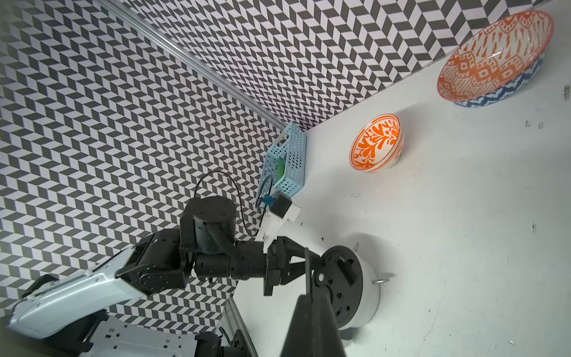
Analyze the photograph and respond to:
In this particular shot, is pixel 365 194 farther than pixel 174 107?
No

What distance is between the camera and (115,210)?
23.37 inches

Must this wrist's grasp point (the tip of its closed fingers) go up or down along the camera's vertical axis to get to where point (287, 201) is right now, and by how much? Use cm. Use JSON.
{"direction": "up", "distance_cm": 2.7}

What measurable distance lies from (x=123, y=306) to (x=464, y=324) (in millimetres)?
823

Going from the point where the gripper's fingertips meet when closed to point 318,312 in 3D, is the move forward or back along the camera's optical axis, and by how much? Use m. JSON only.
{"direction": "back", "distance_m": 0.019}

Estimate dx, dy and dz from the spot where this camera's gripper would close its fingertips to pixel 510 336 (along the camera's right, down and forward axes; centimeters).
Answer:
(18.9, 7.9, 8.8)

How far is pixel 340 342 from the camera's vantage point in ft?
0.208

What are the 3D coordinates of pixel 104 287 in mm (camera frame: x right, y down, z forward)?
(-268, 130, 273)

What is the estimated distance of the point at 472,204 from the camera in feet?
0.812

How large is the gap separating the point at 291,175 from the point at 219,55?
42.4 cm

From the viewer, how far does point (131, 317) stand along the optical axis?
1.979 feet

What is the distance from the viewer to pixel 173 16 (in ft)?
1.833

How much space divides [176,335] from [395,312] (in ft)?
1.412

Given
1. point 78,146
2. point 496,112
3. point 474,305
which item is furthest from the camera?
point 78,146

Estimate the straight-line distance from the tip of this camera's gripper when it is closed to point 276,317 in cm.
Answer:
44.7

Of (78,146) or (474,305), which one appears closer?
(474,305)

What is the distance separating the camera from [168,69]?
0.668 m

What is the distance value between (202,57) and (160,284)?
672mm

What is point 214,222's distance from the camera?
10.31 inches

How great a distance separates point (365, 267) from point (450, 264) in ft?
0.334

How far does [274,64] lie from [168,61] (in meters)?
0.384

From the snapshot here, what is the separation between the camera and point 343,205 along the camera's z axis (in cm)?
43.5

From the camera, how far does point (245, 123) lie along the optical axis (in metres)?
0.802

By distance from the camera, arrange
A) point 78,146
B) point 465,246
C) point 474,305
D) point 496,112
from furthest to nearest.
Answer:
point 78,146
point 496,112
point 465,246
point 474,305

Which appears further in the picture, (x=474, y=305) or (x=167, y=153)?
(x=167, y=153)

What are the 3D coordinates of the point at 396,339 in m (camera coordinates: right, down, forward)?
(0.124, 0.182, 0.255)

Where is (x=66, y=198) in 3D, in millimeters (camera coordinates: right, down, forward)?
(-637, 31, 543)
